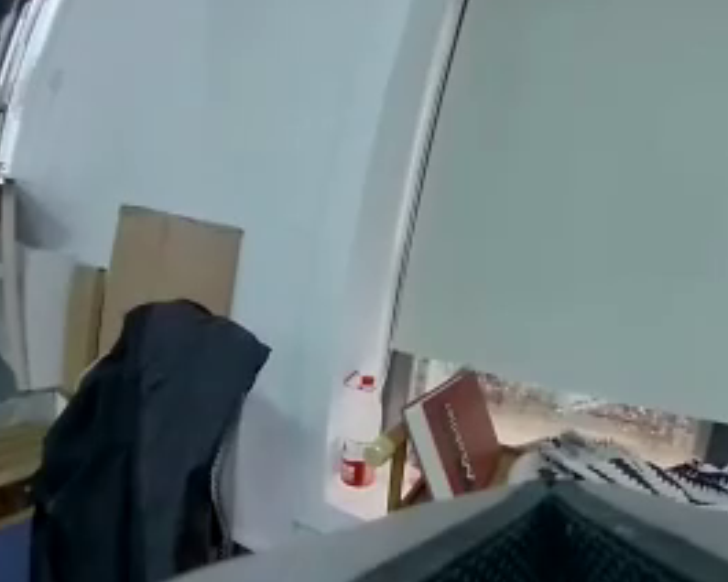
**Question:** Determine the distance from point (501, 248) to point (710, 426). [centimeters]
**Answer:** 70.1 centimetres or so.

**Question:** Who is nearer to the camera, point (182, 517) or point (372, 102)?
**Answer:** Closer: point (182, 517)

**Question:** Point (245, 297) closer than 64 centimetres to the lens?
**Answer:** No.

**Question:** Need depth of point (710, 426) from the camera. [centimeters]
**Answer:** Its depth is about 73.5 centimetres.

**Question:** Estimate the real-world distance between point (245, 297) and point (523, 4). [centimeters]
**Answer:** They're about 107.5 centimetres apart.

